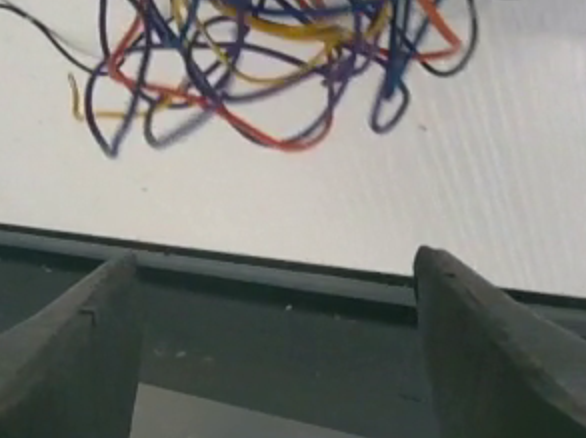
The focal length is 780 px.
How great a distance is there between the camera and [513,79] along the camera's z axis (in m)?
0.20

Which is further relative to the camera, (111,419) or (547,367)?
(111,419)

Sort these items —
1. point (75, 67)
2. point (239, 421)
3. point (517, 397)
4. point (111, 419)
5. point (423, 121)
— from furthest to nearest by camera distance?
point (239, 421) > point (75, 67) > point (423, 121) > point (111, 419) > point (517, 397)

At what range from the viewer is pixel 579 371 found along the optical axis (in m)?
0.09

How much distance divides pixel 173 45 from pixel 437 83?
0.08 metres

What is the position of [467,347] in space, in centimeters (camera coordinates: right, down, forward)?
(2.4, 1.8, 11.1)

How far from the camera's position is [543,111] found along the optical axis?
20.6 cm

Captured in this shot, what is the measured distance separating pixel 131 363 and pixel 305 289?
210 millimetres

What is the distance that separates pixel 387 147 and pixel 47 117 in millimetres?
139

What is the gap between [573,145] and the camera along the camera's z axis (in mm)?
212

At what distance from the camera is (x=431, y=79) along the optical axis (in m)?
0.21

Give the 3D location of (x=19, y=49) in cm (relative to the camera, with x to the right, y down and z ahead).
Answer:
(-9.7, -6.0, 27.0)

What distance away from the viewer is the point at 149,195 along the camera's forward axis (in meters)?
0.32

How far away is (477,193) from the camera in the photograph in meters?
0.24

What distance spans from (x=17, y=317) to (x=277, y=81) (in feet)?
1.11

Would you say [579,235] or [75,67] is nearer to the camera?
[579,235]

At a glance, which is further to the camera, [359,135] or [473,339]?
[359,135]

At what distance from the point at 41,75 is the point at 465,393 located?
0.22 meters

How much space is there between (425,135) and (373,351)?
15.1 cm

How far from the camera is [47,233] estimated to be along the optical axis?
0.39 meters

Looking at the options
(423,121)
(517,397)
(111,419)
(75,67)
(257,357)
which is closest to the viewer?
(517,397)

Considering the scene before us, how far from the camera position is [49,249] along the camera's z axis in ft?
1.34

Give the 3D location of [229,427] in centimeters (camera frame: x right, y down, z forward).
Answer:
(-4.3, 13.8, 52.9)
